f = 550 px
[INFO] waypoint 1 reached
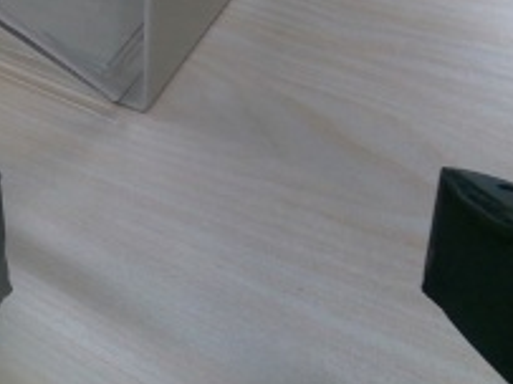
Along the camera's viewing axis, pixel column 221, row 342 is 155 millimeters out.
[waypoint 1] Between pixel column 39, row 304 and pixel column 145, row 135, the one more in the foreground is pixel column 39, row 304.
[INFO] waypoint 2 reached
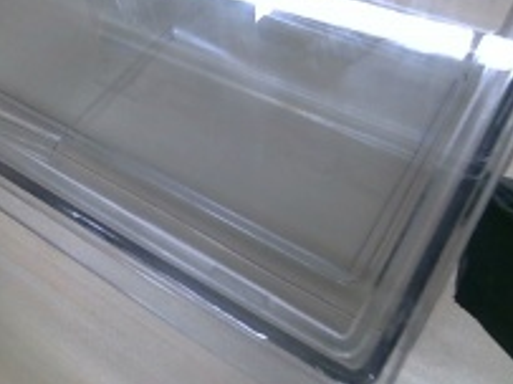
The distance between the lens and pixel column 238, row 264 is 178 millimeters.
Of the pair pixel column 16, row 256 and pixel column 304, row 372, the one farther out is pixel column 16, row 256.
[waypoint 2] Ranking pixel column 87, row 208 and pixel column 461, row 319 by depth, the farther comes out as pixel column 461, row 319.
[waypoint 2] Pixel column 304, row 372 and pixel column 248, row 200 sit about 116 millimeters from each other.
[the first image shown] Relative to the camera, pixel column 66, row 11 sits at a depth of 218 millimeters.
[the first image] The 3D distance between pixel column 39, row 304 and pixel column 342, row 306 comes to 88 millimeters.
